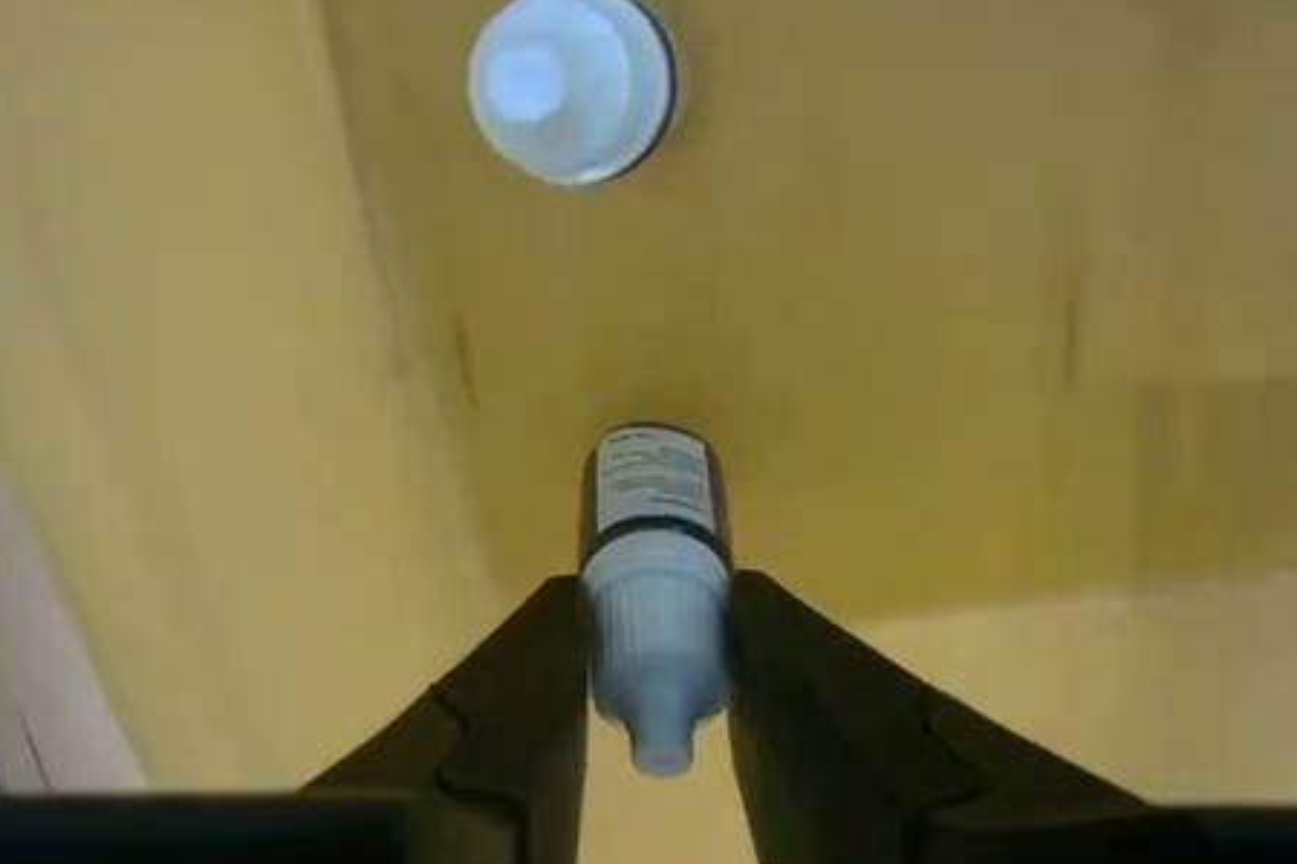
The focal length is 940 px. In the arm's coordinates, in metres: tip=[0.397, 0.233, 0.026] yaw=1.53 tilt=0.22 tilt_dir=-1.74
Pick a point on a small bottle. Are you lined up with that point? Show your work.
Small bottle: pixel (654, 593)
Going straight down, the gripper lands at: (664, 623)
Gap right in the picture ≈ 0.001 m
Gap up in the picture ≈ 0.008 m
Picture right, in the arm's axes = (cos(yaw), sin(yaw)) = (cos(1.53), sin(1.53)) = (0.041, 0.999)
Picture up, in the arm's axes = (-sin(yaw), cos(yaw)) = (-0.999, 0.041)
Move = gap right * picture right + gap up * picture up = 0.001 * (0.041, 0.999) + 0.008 * (-0.999, 0.041) = (-0.008, 0.001) m
Goal = tip + move = (0.397, 0.233) + (-0.008, 0.001) = (0.389, 0.234) m
Length of the move = sqrt((-0.008)^2 + 0.001^2) = 0.008 m
Lined up (within 0.02 m)? 0.008 < 0.02, so yes
